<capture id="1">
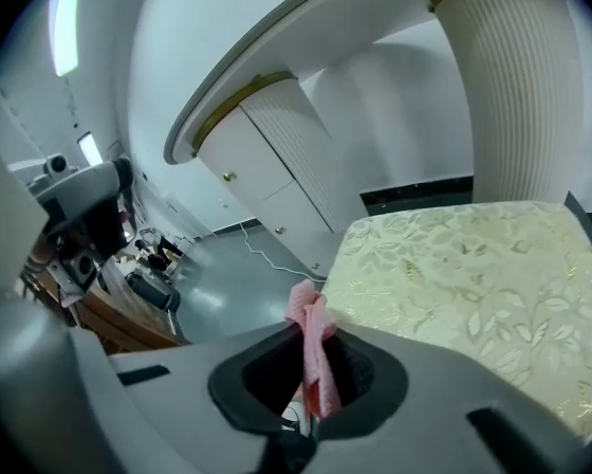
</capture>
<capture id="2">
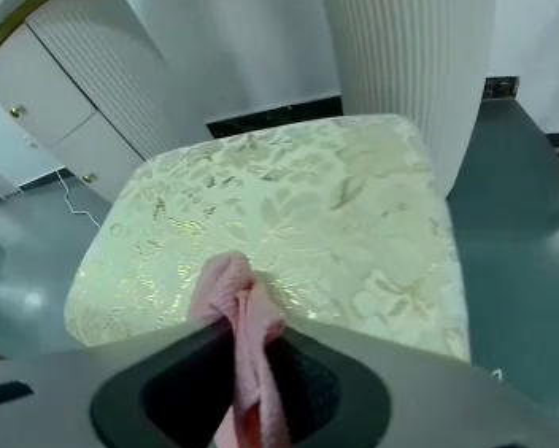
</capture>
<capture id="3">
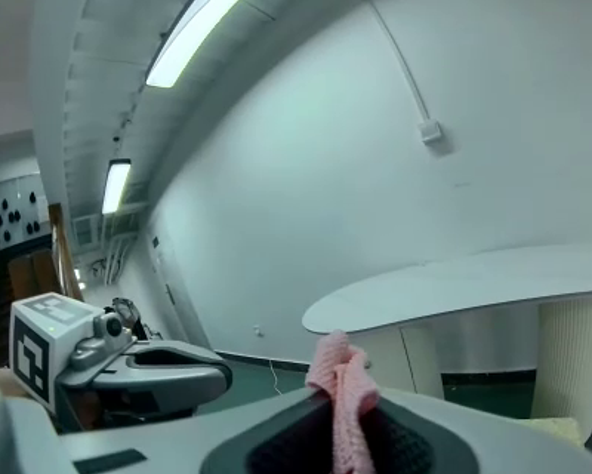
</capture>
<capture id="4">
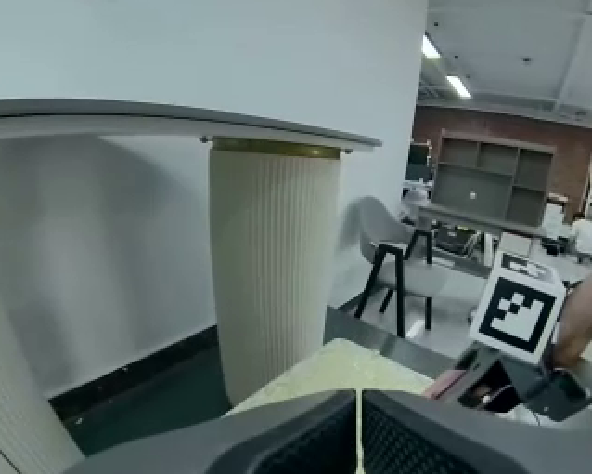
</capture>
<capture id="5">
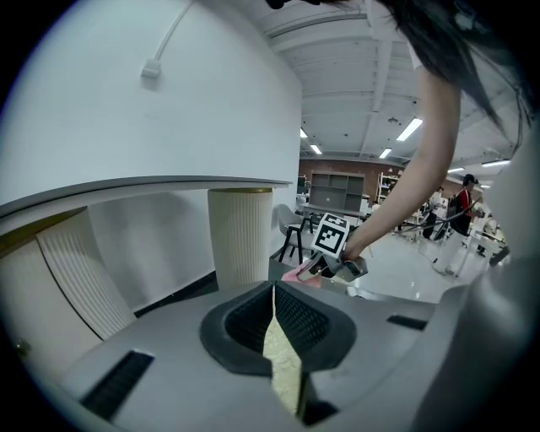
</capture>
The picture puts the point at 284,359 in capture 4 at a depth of 0.639 m.
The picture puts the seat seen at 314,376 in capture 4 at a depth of 0.364 m.
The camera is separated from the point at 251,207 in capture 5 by 0.450 m.
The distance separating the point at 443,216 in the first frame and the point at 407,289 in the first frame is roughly 0.106 m.
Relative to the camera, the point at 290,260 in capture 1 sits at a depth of 1.047 m.
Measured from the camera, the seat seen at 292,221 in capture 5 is 1.608 m away.
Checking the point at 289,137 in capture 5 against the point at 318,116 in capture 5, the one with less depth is the point at 289,137 in capture 5.
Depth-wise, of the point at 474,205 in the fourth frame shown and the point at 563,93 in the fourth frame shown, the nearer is the point at 474,205 in the fourth frame shown.
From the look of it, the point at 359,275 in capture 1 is 0.173 m from the camera.
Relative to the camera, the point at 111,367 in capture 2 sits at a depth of 0.051 m.
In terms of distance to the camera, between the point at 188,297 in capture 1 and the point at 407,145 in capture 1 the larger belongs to the point at 188,297 in capture 1.
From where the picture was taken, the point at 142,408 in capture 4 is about 0.746 m away.
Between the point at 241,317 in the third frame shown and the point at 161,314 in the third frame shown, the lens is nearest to the point at 241,317 in the third frame shown.
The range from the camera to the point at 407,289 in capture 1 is 0.128 m.
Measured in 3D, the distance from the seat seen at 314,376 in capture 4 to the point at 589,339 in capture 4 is 0.331 m.
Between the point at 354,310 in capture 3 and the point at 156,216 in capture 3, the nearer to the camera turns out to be the point at 354,310 in capture 3.
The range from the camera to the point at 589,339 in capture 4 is 0.155 m.
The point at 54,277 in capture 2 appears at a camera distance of 0.943 m.
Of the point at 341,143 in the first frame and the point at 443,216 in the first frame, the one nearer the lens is the point at 443,216 in the first frame.
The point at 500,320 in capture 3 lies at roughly 0.725 m from the camera.
